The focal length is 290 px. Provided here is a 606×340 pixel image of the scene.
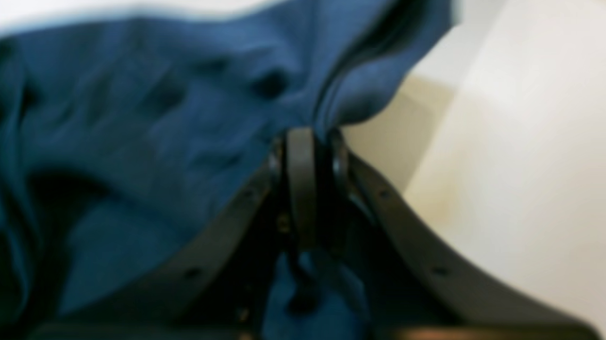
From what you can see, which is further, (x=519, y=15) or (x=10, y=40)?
(x=519, y=15)

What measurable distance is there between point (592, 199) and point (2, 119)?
409mm

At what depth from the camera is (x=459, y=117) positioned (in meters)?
0.21

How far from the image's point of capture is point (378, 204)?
78mm

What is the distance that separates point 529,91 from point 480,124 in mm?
54

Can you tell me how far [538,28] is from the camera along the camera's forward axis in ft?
0.75

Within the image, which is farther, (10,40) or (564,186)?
(564,186)

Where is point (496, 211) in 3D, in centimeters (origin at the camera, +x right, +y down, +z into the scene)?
(14.8, 3.2, 21.4)

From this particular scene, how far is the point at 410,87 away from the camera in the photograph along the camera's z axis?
0.21 metres

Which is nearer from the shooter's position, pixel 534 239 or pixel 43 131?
pixel 43 131

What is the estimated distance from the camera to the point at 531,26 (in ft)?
0.75

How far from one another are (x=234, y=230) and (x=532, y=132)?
255 millimetres

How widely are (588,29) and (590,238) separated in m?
0.18

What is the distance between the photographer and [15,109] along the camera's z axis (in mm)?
162

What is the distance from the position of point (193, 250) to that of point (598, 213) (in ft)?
1.03

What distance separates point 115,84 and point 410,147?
191 mm

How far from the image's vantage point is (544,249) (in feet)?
0.72

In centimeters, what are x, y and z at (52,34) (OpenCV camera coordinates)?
(-14.0, -7.7, 17.0)

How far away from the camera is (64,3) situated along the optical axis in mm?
185

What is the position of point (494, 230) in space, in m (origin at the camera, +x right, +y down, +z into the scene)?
(0.146, 0.046, 0.214)

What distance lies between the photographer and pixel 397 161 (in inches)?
8.13
